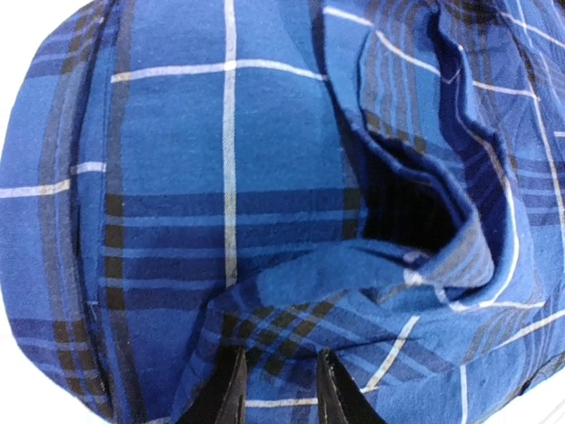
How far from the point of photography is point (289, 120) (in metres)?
0.094

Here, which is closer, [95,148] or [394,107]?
[95,148]

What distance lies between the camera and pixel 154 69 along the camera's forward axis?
0.088m

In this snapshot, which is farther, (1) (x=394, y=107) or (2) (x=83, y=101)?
(1) (x=394, y=107)

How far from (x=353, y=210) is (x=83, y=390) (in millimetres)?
110

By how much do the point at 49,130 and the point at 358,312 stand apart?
0.389ft

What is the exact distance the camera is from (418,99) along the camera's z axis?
4.66 inches

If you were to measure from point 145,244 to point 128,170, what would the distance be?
24 mm

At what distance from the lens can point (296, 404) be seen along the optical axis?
8.9cm

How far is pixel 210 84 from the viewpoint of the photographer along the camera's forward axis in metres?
0.091

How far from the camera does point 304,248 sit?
0.306 ft

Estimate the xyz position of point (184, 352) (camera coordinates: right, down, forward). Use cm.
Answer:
(-3.1, 4.7, 8.7)

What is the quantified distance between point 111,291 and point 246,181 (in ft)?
0.184

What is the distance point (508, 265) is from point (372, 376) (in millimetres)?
63

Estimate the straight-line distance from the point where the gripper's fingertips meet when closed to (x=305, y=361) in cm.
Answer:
0.8

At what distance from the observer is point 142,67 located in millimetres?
87

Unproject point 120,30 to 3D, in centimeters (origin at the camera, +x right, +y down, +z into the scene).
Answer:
(-5.7, -6.3, 8.4)

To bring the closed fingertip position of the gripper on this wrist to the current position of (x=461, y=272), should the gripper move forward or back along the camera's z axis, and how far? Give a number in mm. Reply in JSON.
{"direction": "back", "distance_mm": 26}

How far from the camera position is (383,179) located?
0.097 m

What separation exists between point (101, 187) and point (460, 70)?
6.15 inches

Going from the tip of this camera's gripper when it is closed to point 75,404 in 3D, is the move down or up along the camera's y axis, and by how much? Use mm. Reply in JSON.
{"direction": "down", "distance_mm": 24}

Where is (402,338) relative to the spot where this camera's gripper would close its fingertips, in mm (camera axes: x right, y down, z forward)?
(45, -3, 7)

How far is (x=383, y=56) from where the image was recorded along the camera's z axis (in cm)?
11.5

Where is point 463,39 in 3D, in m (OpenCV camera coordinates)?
(0.110, -0.102, 0.139)
